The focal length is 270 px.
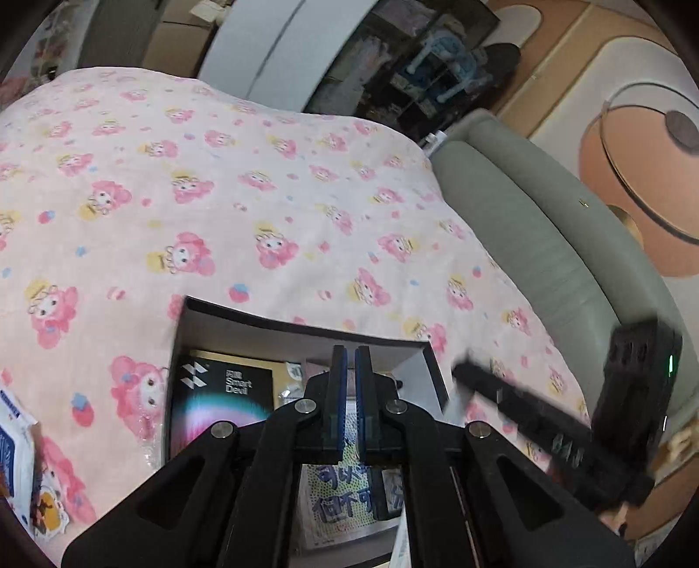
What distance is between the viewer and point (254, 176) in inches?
21.10

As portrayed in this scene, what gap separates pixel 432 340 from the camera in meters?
0.457

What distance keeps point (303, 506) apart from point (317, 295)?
0.299 m

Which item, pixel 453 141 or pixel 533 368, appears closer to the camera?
pixel 533 368

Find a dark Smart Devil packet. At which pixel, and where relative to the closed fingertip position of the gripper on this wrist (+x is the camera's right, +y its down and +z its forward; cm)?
(219, 393), offset (-12.3, 6.9, 9.1)

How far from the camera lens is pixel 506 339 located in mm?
527

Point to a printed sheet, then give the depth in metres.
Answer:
[345, 494], 0.217 metres

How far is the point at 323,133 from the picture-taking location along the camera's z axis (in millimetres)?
803

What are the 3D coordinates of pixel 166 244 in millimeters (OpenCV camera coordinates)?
(-255, -57, 312)

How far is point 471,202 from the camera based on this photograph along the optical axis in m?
0.927

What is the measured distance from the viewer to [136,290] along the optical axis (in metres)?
0.249

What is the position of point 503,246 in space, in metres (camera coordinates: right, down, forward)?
(0.516, -0.129, 0.783)

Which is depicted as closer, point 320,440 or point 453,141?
point 320,440

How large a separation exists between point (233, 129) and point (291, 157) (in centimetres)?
18.6

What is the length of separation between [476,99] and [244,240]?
5.179ft

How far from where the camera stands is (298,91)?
1372 mm

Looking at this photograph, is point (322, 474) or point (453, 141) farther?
point (453, 141)

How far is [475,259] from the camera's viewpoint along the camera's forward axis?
0.635 meters

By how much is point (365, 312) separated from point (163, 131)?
2.022 ft
